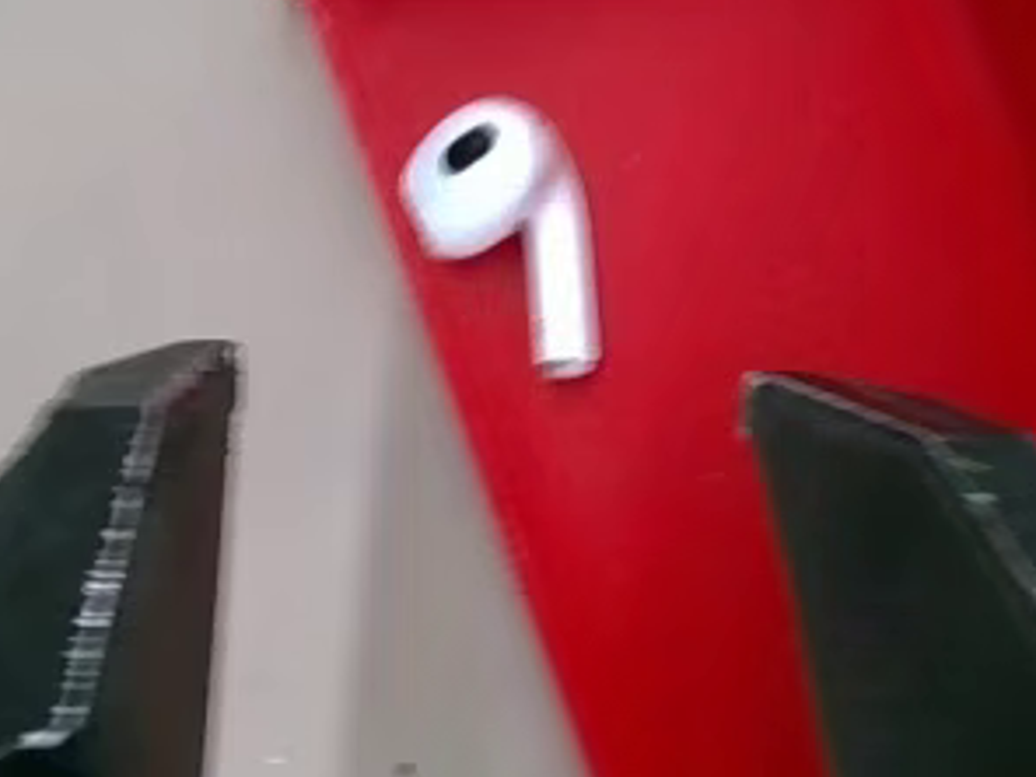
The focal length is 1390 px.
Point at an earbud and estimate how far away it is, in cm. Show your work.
Pixel: (491, 176)
Edges: (452, 114), (582, 373)
Size in the image = √((582 - 452)² + (373 - 114)²) = 290 px
Real size ≈ 3.2 cm
Depth = focal length · real size / size in the image = 1390 · 3.2 / 290 = 15.3 cm
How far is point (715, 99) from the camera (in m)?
0.155
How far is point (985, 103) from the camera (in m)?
0.151
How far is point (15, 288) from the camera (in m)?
0.155
